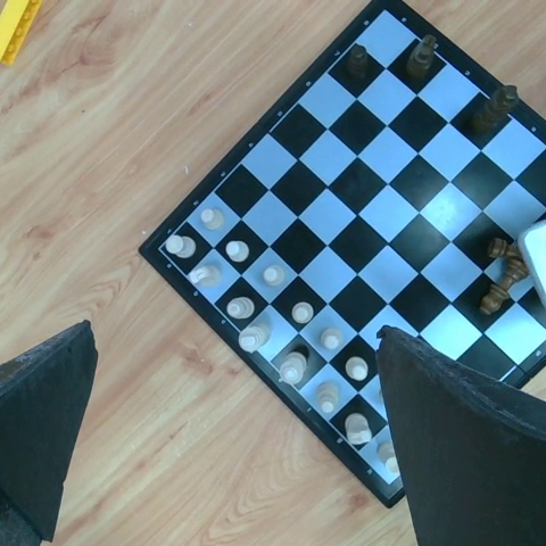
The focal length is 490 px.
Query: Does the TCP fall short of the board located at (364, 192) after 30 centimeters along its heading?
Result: no
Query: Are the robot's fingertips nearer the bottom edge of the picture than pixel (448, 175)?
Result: yes
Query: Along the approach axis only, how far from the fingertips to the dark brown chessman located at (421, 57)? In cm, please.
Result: 25.3 centimeters
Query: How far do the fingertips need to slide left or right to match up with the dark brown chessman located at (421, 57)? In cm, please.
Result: right: 12.6 centimeters
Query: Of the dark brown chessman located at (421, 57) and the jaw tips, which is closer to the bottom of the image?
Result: the jaw tips
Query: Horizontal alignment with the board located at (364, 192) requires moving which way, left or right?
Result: right
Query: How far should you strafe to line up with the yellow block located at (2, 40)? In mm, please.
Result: left: 211 millimeters
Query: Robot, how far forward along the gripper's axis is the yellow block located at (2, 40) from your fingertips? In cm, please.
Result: 35.5 centimeters
